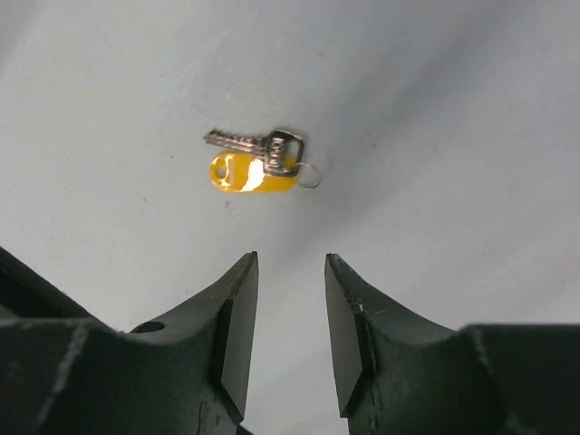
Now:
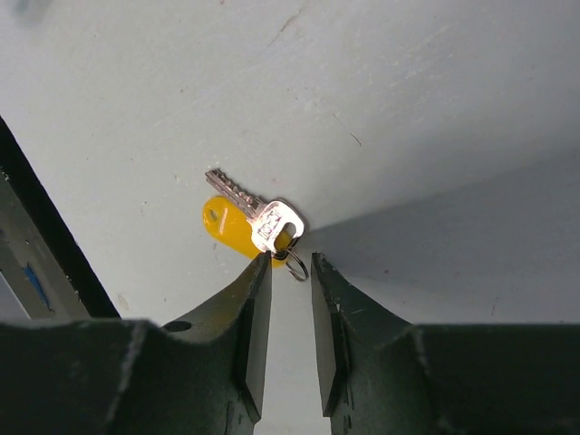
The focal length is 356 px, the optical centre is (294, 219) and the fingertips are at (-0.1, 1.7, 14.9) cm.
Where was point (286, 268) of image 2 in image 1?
[298, 187]
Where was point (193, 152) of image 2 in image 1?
[186, 125]
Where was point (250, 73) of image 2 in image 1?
[223, 37]
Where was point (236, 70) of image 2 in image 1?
[210, 38]
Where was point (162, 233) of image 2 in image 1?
[169, 220]
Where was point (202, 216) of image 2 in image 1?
[211, 178]
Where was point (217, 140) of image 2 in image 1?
[206, 105]
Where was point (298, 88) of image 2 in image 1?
[266, 33]
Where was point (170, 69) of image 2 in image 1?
[146, 61]
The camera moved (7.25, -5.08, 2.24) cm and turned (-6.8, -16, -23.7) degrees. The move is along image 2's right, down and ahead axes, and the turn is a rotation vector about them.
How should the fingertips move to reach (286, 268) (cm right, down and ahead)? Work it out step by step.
In image 1: (298, 187)
Lens distortion: small
With the camera's turn undone = (298, 187) rotated by (6.8, 16, 23.7) degrees = (421, 168)
Shift in x = 421 - 286 = 135 px
Pixels from centre = 421 - 294 = 127 px
Depth = (focal length * move right - pixels from centre * move ahead) / shift = (356 * 7.25 - 127 * 2.24) / 135 = (2581 - 284.48) / 135 = 2296.52 / 135 = 17.0 cm
Right of the camera = (x - centre x) * depth / focal length = (286 - 294) * 17.0 / 356 = -0.4 cm
Down from the camera = (y - centre y) * depth / focal length = (268 - 219) * 17.0 / 356 = 2.3 cm
From the fingertips = (right, down, depth) - fingertips = (-0.4, 2.3, 17.0) - (-0.1, 1.7, 14.9) = (-0.3, 0.6, 2.1) cm
Between the fingers? no
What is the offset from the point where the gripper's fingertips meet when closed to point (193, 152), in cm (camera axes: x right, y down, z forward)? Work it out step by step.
In image 1: (186, 125)
Lens distortion: small
With the camera's turn undone = (186, 125) rotated by (6.8, 16, 23.7) degrees = (339, 66)
Shift in x = 339 - 193 = 146 px
Pixels from centre = 339 - 294 = 45 px
Depth = (focal length * move right - pixels from centre * move ahead) / shift = (356 * 7.25 - 45 * 2.24) / 146 = (2581 - 100.8) / 146 = 2480.2 / 146 = 17.0 cm
Right of the camera = (x - centre x) * depth / focal length = (193 - 294) * 17.0 / 356 = -4.8 cm
Down from the camera = (y - centre y) * depth / focal length = (152 - 219) * 17.0 / 356 = -3.2 cm
From the fingertips = (right, down, depth) - fingertips = (-4.8, -3.2, 17.0) - (-0.1, 1.7, 14.9) = (-4.7, -4.9, 2.1) cm
Between the fingers? no
